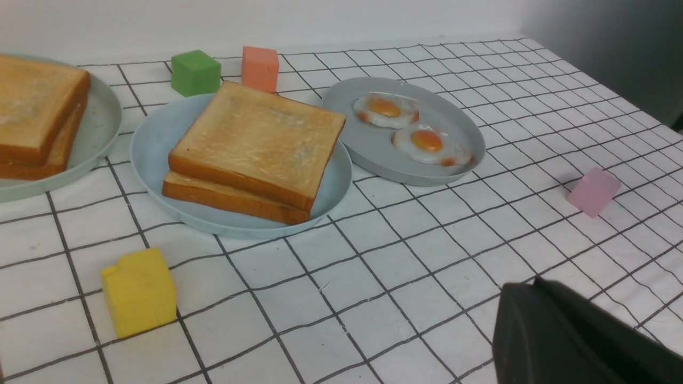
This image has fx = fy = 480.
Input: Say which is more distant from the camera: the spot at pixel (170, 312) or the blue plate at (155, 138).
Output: the blue plate at (155, 138)
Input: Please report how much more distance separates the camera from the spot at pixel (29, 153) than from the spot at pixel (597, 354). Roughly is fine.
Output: 0.25 m
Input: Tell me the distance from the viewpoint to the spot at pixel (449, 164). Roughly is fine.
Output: 0.52 m
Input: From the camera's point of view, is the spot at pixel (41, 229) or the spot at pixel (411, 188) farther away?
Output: the spot at pixel (411, 188)
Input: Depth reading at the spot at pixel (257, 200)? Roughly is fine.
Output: 0.38 m
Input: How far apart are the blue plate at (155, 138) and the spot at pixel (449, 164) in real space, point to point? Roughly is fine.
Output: 0.30 m
